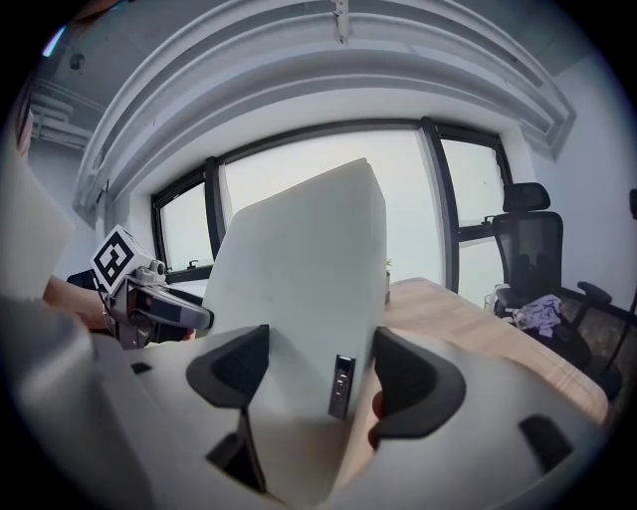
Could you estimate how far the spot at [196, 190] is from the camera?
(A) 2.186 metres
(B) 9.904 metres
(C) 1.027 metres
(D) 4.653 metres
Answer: (C) 1.027 metres
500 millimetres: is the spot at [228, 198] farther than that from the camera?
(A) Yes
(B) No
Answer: (A) Yes
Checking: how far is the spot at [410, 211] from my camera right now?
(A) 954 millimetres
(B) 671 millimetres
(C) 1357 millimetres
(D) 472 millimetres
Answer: (A) 954 millimetres
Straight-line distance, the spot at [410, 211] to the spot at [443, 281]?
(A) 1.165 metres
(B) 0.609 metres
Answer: (B) 0.609 metres
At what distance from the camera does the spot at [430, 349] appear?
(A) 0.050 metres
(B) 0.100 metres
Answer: (A) 0.050 metres
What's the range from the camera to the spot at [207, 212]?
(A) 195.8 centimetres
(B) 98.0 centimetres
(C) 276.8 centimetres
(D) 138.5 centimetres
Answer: (B) 98.0 centimetres
